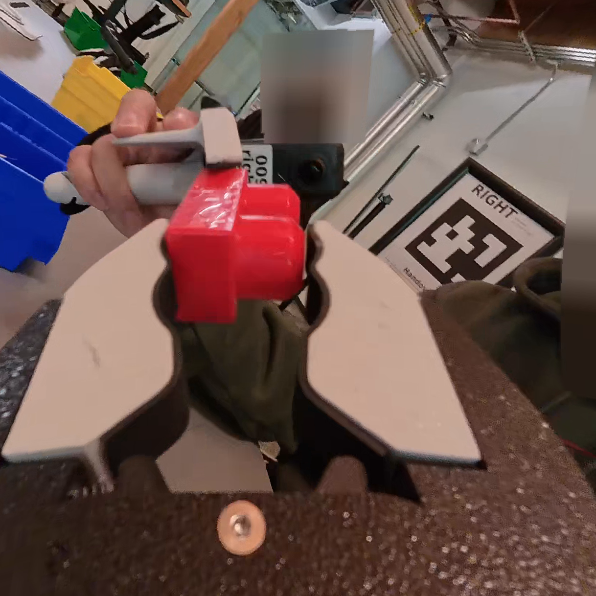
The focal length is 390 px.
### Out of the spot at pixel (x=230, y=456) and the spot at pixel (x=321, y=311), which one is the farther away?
spot at pixel (x=230, y=456)

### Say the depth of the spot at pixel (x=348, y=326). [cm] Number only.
8.7

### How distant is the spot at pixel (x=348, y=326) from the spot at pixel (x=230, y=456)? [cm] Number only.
37.4

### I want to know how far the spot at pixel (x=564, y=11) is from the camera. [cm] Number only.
306.5

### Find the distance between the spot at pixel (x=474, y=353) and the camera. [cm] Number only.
8.5

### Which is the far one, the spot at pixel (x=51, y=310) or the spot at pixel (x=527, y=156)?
spot at pixel (x=527, y=156)

